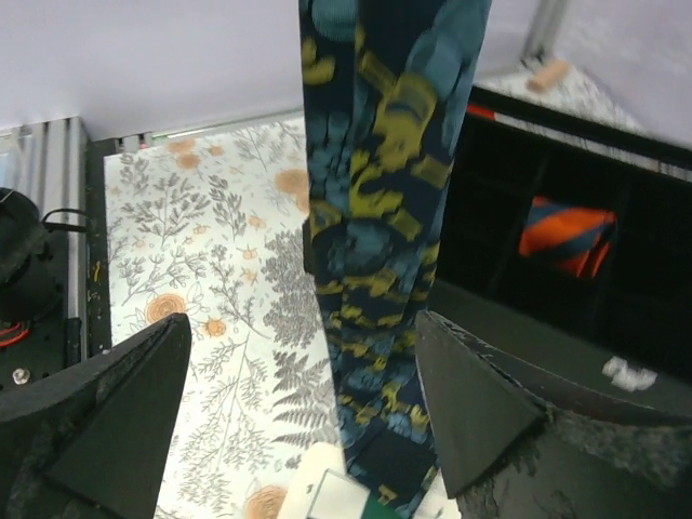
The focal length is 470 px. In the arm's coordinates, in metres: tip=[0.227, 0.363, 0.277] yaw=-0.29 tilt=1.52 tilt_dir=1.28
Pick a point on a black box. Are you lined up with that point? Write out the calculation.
Black box: at (625, 327)
Spot straight below the gripper: (316, 496)
Error right in the picture ≈ 0.281 m
Error up in the picture ≈ 0.131 m
Picture right, in the arm's axes = (cos(yaw), sin(yaw)) = (cos(-0.29), sin(-0.29)) = (0.958, -0.286)
Picture up, in the arm's axes = (-sin(yaw), cos(yaw)) = (0.286, 0.958)
Move = error right · picture right + error up · picture up = 0.281 · (0.958, -0.286) + 0.131 · (0.286, 0.958) = (0.307, 0.045) m
New position = tip + move = (0.227, 0.363) + (0.307, 0.045) = (0.534, 0.408) m
Length of the move = √(0.307² + 0.045²) = 0.310 m
Lined up (within 0.02 m)? 0.310 ≥ 0.02, so no
